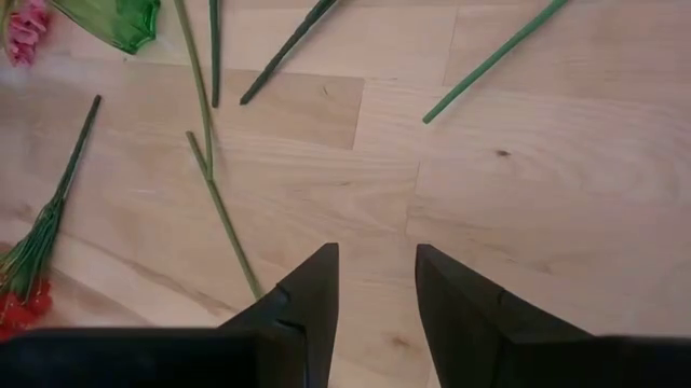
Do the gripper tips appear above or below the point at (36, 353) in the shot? above
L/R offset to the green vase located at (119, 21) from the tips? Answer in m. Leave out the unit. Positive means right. -0.208
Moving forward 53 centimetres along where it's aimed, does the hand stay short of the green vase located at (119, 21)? no
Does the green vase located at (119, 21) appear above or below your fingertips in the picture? above
